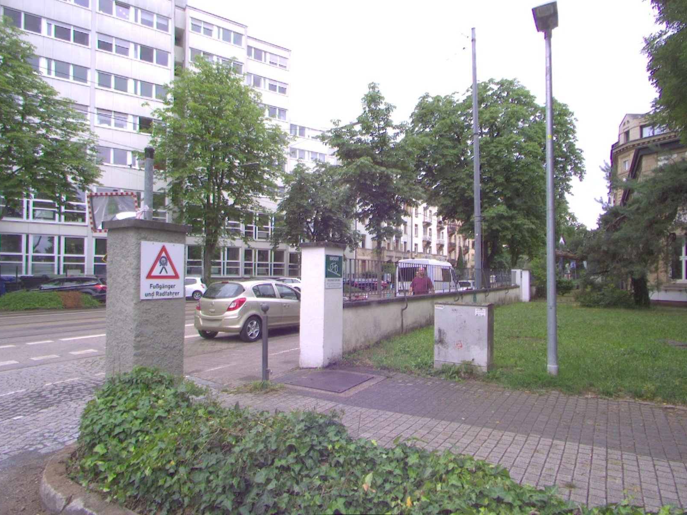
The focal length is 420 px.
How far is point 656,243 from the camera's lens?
13.9m

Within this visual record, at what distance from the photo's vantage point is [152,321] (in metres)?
4.02

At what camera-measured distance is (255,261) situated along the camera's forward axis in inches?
1766

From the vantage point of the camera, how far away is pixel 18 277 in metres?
24.6

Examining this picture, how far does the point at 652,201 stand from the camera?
565 inches

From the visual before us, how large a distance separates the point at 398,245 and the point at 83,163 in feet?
181

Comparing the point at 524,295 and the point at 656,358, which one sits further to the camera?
the point at 524,295

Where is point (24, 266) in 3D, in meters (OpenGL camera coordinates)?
(-22.31, -0.65, -30.40)

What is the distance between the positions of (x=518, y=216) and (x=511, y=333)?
61.3 feet

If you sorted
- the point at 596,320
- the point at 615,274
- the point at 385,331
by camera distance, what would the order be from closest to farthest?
the point at 385,331, the point at 596,320, the point at 615,274

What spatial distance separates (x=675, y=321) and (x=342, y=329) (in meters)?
11.2

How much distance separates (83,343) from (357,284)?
22.2 ft

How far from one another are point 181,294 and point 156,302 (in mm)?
277

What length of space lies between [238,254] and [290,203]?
832cm

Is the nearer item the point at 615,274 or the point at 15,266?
the point at 615,274

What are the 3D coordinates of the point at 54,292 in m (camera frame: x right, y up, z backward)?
(-13.54, -1.59, -20.29)

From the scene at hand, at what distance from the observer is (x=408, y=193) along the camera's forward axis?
1847 cm

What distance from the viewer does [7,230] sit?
29924mm

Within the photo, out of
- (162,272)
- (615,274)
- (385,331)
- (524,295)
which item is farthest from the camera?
(524,295)

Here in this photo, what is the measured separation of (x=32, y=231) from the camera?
3060 centimetres

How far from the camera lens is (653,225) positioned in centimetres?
1475

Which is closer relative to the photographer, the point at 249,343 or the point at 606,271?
the point at 249,343

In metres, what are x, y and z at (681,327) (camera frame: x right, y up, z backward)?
(8.83, -1.76, -10.64)
